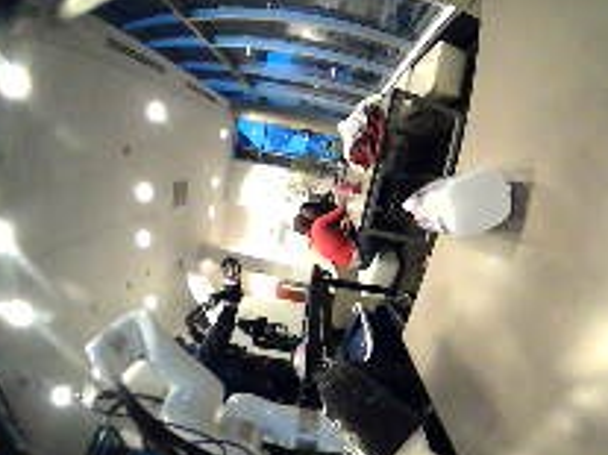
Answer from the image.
Are the camera and the spot at pixel column 368, row 89 less than 8500 millimeters apart? Write 1 for yes and 0 for no.
=> 1
In this image, which is closer: the spot at pixel column 221, row 374 or the spot at pixel column 503, row 80?
=> The spot at pixel column 503, row 80.
Determine whether the spot at pixel column 474, row 374 or the spot at pixel column 430, row 74 is closer to the camera.
=> The spot at pixel column 474, row 374.
Estimate the distance between the camera and the spot at pixel column 497, row 98.
=> 256 millimeters.
How far are the spot at pixel column 160, row 268 and the spot at pixel column 368, row 89 from each other?
=> 5610 millimeters.
Give me the range from the camera to the spot at pixel column 160, row 268.
=> 4403 millimeters.
